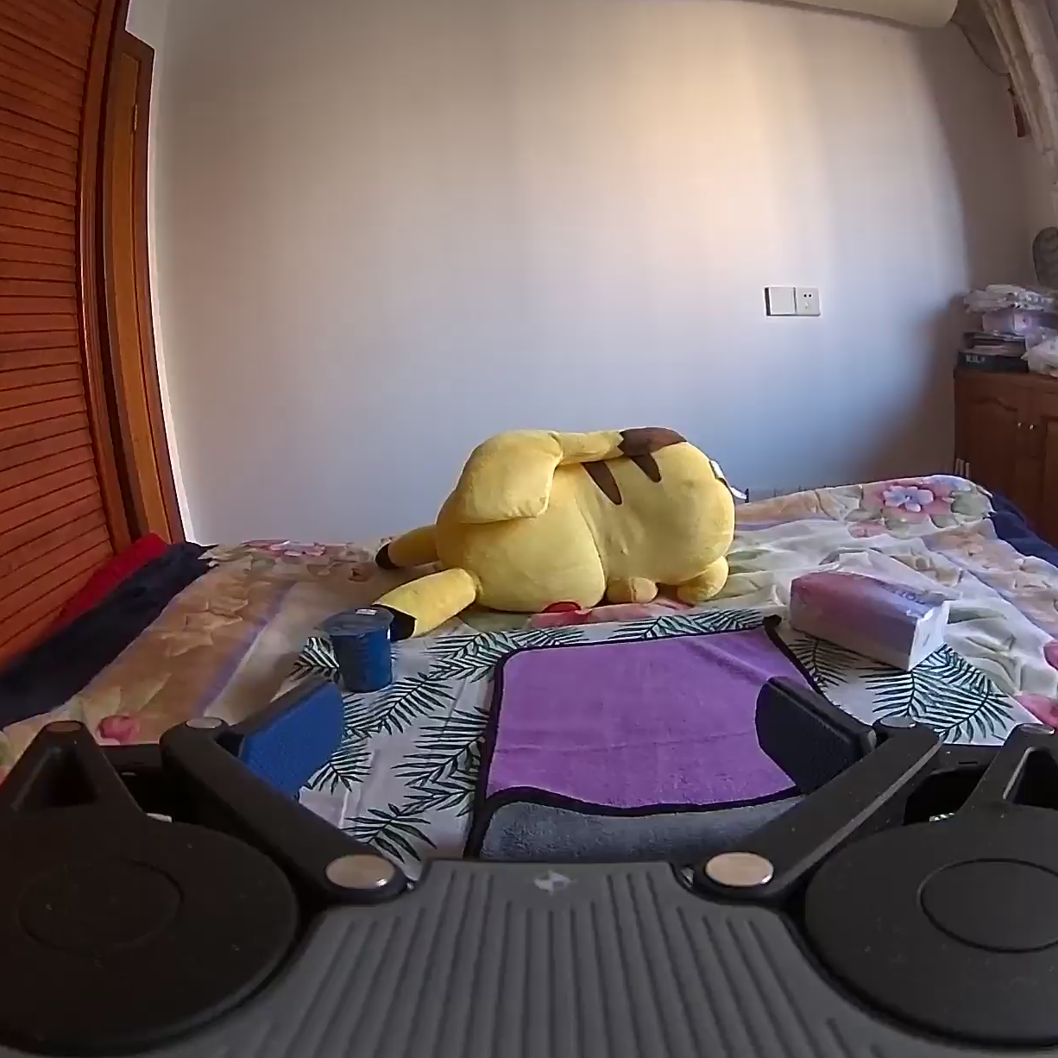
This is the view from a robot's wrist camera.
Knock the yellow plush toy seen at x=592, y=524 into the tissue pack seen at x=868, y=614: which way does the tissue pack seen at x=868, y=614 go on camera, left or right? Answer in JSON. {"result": "right"}
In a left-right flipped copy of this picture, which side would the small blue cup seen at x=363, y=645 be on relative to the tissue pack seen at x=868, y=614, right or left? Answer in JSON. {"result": "right"}
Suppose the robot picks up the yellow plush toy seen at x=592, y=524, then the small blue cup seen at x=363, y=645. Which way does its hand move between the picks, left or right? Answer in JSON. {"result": "left"}
